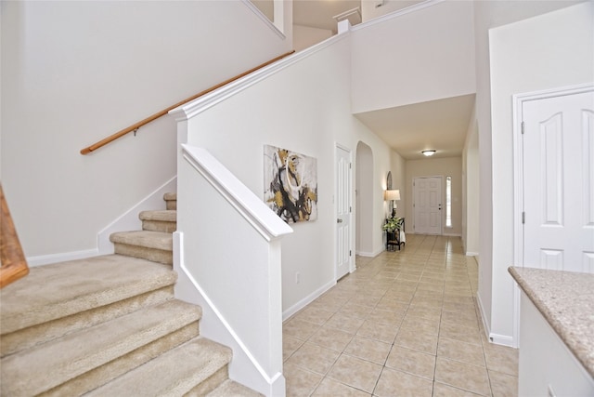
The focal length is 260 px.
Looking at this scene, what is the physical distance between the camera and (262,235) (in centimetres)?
147

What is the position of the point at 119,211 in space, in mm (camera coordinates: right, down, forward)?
(-1669, 122, 2486)

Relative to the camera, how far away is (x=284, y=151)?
9.13ft

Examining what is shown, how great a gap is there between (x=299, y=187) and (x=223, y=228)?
1.47m

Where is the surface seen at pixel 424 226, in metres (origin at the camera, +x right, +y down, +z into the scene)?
(4.39, 0.96, 9.11)

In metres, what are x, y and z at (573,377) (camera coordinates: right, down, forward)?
(0.69, 0.45, 0.66)

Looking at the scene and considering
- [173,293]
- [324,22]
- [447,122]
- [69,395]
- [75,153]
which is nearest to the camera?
[69,395]

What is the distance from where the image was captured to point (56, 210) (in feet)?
6.85

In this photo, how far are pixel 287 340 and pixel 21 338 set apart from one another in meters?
1.77

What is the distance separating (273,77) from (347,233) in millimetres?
2697

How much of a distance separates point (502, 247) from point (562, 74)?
1.44 meters

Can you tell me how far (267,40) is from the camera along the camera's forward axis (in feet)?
15.0

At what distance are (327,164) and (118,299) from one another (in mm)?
2807

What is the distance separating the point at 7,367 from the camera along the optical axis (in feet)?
3.54

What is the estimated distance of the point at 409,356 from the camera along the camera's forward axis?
2113 millimetres

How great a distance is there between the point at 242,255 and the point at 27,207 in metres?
1.73

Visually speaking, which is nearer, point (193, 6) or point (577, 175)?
point (577, 175)

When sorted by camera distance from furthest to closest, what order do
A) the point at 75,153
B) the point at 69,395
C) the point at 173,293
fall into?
the point at 75,153
the point at 173,293
the point at 69,395

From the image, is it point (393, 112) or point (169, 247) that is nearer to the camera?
point (169, 247)

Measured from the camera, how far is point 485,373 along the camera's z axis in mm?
1915

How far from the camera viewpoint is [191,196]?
5.84 feet

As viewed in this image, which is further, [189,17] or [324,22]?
[324,22]

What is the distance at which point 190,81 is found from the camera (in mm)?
3164
